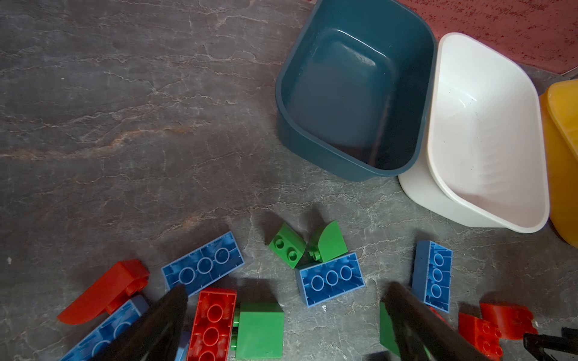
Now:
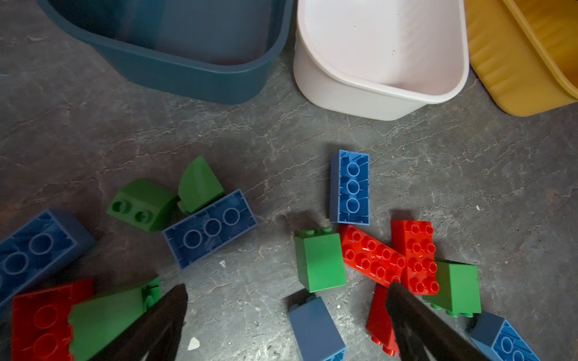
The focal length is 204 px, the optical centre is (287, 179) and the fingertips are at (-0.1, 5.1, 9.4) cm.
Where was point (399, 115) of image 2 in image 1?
[477, 226]
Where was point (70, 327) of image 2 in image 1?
[231, 327]
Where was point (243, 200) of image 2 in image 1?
[356, 262]
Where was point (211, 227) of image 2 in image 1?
[330, 277]
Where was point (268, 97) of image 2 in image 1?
[373, 179]
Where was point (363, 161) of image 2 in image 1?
[446, 255]
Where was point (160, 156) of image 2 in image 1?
[293, 206]
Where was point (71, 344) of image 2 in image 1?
[230, 341]
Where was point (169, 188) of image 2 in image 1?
[299, 234]
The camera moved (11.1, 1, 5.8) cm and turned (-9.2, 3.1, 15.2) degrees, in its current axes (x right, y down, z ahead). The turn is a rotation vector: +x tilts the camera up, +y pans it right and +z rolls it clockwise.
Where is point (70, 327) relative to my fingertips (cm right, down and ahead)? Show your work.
In image 1: (231, 327)
Lens distortion: small
Without the rotation = (231, 327) rotated by (9.2, -3.1, -15.2) degrees = (259, 293)
Disparity in x = 259 - 70 = 189 px
Pixels from centre = 259 - 287 = -28 px
Depth = (focal length * move right - pixels from centre * move ahead) / disparity = (204 * 11.1 - (-28) * 5.8) / 189 = (2264.4 - (-162.4)) / 189 = 2426.8 / 189 = 12.8 cm
Right of the camera ~ -13.7 cm
Down from the camera ~ 8.8 cm
Offset = (right, down, depth) - fingertips = (-13.7, 8.8, 12.8) - (-0.1, 5.1, 9.4) = (-13.6, 3.7, 3.4) cm
Would the fingertips close on that exact spot? no
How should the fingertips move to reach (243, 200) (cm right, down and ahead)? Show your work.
In image 1: (356, 262)
Lens distortion: small
Without the rotation = (356, 262) rotated by (9.2, -3.1, -15.2) degrees = (355, 207)
Disparity in x = 355 - 243 = 112 px
Pixels from centre = 355 - 287 = 68 px
Depth = (focal length * move right - pixels from centre * move ahead) / disparity = (204 * 11.1 - 68 * 5.8) / 112 = (2264.4 - 394.4) / 112 = 1870 / 112 = 16.7 cm
Right of the camera = (x - centre x) * depth / focal length = (243 - 287) * 16.7 / 204 = -3.6 cm
Down from the camera = (y - centre y) * depth / focal length = (200 - 179) * 16.7 / 204 = 1.7 cm
Offset = (right, down, depth) - fingertips = (-3.6, 1.7, 16.7) - (-0.1, 5.1, 9.4) = (-3.5, -3.4, 7.3) cm
Would the fingertips close on that exact spot? no
